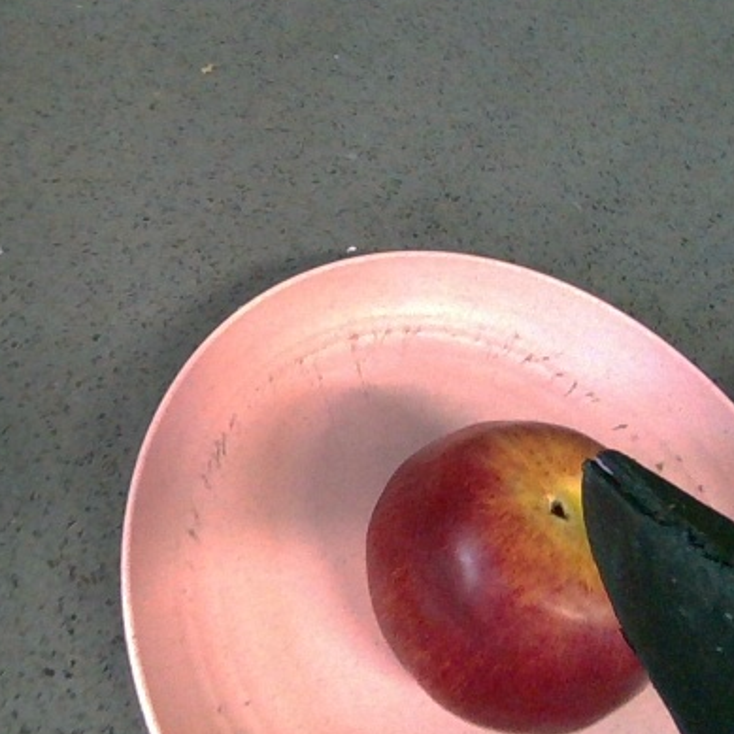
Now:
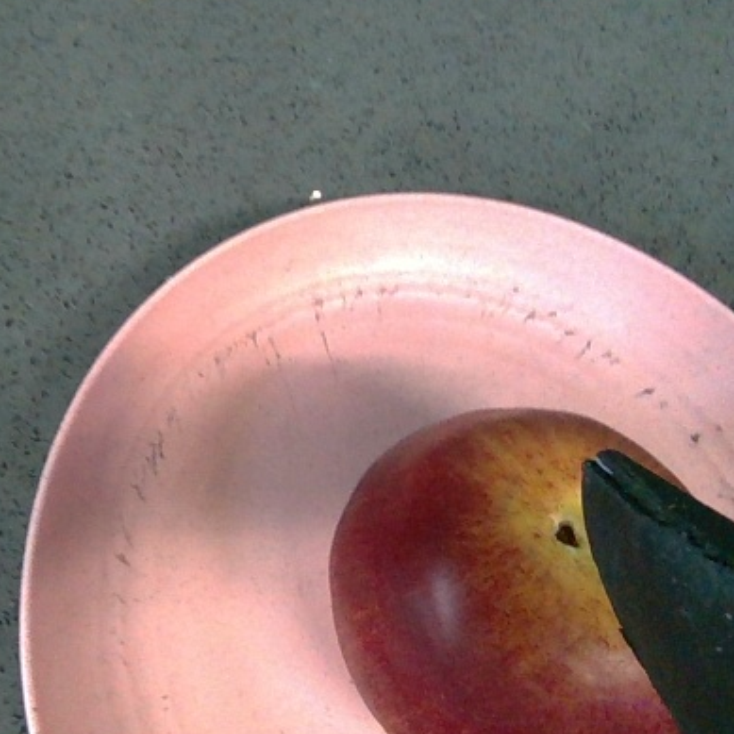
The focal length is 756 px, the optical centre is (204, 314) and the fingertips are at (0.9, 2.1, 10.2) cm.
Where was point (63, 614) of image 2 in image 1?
[148, 573]
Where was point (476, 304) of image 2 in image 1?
[483, 347]
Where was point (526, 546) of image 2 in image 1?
[528, 515]
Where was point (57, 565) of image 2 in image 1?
[145, 534]
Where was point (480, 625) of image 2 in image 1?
[492, 571]
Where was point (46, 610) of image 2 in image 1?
[137, 569]
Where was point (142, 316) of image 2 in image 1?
[215, 337]
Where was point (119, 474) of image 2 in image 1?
[191, 465]
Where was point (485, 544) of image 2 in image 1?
[498, 512]
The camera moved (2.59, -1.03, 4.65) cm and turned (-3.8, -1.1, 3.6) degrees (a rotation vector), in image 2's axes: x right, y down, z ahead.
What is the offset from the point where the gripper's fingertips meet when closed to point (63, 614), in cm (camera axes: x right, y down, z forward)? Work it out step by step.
Same point in image 1: (148, 573)
Lens distortion: small
Corrected for the turn = (148, 573) rotated by (3.8, 1.1, -3.6) degrees = (178, 520)
Parallax in x = 178 - 63 = 115 px
Pixels from centre = 178 - 204 = -26 px
Depth = (focal length * move right - pixels from centre * move ahead) / parallax = (756 * 2.59 - (-26) * 4.65) / 115 = (1958.04 - (-120.9)) / 115 = 2078.94 / 115 = 18.1 cm
Right of the camera = (x - centre x) * depth / focal length = (63 - 204) * 18.1 / 756 = -3.4 cm
Down from the camera = (y - centre y) * depth / focal length = (614 - 314) * 18.1 / 756 = 7.2 cm
Offset = (right, down, depth) - fingertips = (-3.4, 7.2, 18.1) - (0.9, 2.1, 10.2) = (-4.3, 5.1, 7.9) cm
Between the fingers? no
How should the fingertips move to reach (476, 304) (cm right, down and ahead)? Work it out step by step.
Same point in image 1: (483, 347)
Lens distortion: small
Corrected for the turn = (483, 347) rotated by (3.8, 1.1, -3.6) degrees = (500, 279)
Parallax in y = 279 - 304 = -25 px
Pixels from centre = 279 - 314 = -35 px
Depth = (focal length * move down - pixels from centre * move ahead) / parallax = (756 * (-1.03) - (-35) * 4.65) / (-25) = (-778.68 - (-162.75)) / (-25) = -615.93 / (-25) = 24.6 cm
Right of the camera = (x - centre x) * depth / focal length = (476 - 204) * 24.6 / 756 = 8.9 cm
Down from the camera = (y - centre y) * depth / focal length = (304 - 314) * 24.6 / 756 = -0.3 cm
Offset = (right, down, depth) - fingertips = (8.9, -0.3, 24.6) - (0.9, 2.1, 10.2) = (8.0, -2.4, 14.4) cm
Between the fingers? no
